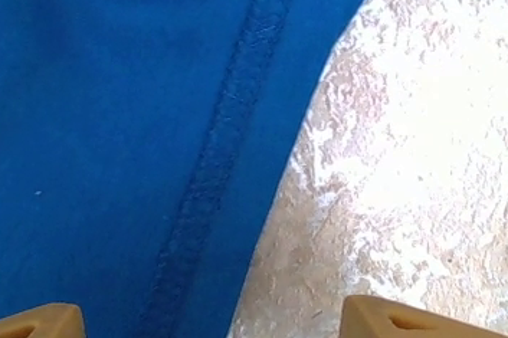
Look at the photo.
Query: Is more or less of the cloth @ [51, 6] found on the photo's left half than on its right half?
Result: more
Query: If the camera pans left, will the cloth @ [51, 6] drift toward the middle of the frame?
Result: yes
